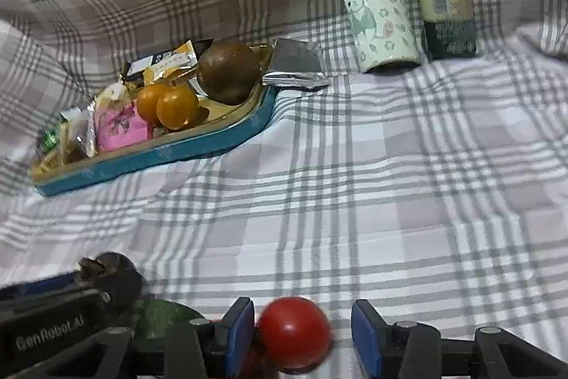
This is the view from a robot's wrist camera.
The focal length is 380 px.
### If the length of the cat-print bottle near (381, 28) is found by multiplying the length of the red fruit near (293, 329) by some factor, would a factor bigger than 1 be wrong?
No.

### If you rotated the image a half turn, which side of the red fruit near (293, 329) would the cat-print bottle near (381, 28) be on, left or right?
Left.

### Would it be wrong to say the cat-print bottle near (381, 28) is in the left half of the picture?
Yes.

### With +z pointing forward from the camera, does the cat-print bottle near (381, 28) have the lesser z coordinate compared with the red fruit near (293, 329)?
No.

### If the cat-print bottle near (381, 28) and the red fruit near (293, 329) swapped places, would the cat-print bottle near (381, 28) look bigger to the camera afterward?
Yes.

